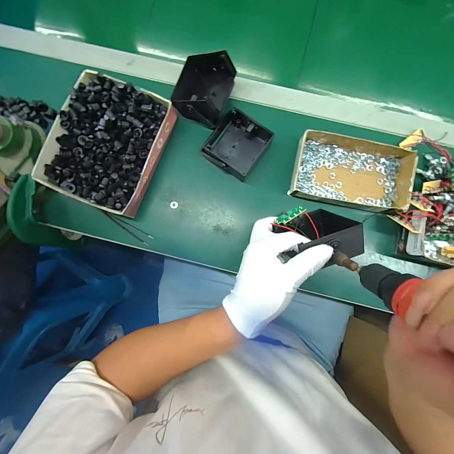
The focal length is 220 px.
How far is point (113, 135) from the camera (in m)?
0.342
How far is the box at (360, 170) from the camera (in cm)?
36.9
